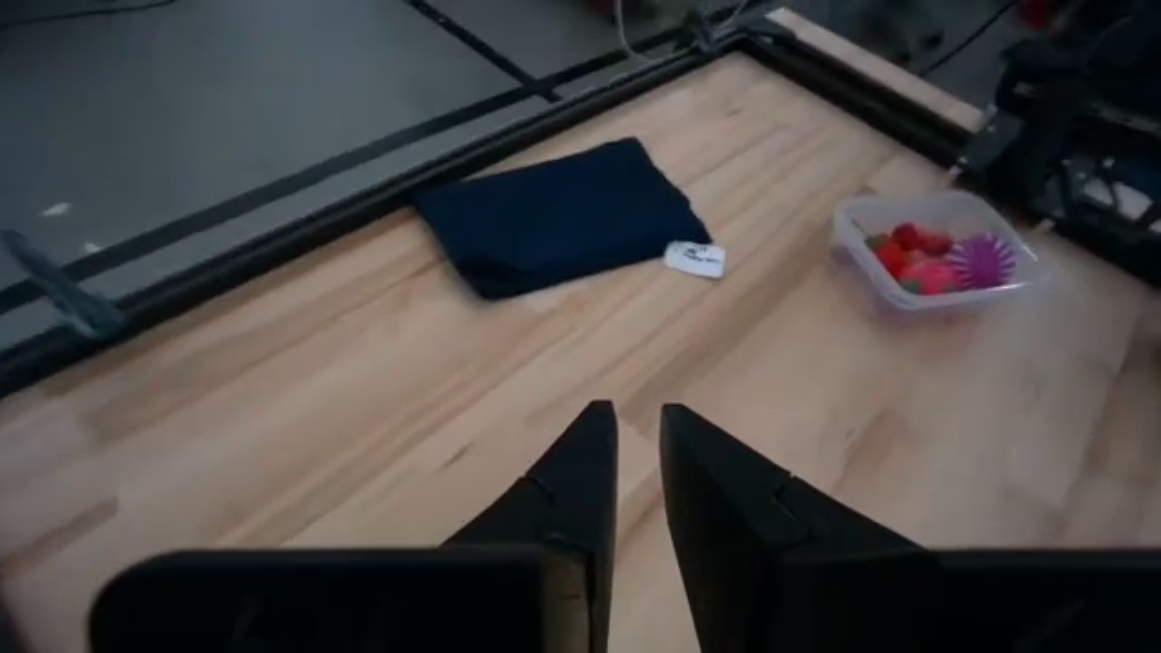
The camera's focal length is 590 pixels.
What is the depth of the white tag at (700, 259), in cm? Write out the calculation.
Actual span ≈ 5.1 cm
Endpoints: (667, 254), (724, 263)
Span in pixels = √((724 - 667)² + (263 - 254)²) = 58 px
Distance = focal length · actual span / span in pixels = 590 · 5.1 / 58 = 51.9 cm
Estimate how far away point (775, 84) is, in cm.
74.8
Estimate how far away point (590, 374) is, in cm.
42.8
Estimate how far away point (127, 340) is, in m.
0.377
